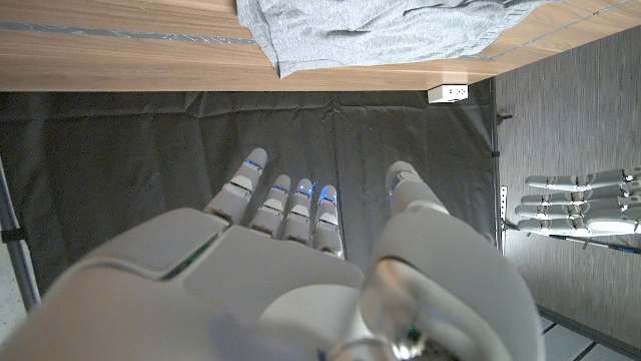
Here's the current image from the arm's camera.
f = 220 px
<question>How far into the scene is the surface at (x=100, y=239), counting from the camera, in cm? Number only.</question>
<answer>55</answer>
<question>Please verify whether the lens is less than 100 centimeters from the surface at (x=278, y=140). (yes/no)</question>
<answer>Yes.</answer>
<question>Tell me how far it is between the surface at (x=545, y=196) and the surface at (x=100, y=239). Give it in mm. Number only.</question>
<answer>894</answer>
